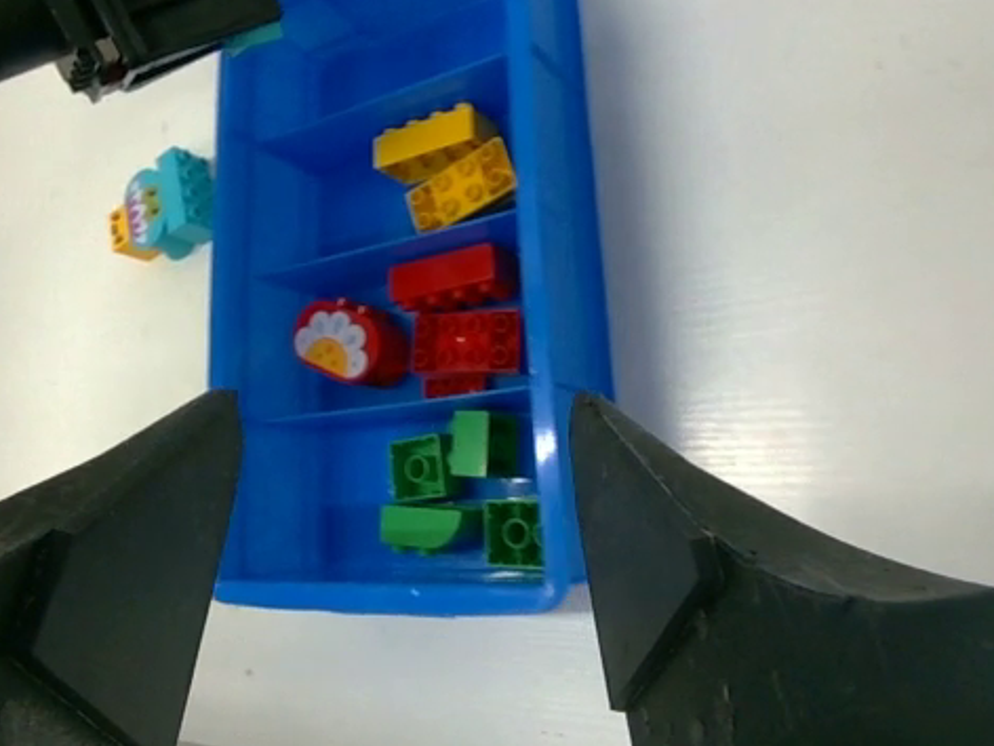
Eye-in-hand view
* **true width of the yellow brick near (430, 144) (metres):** 0.03
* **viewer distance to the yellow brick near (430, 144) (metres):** 0.45
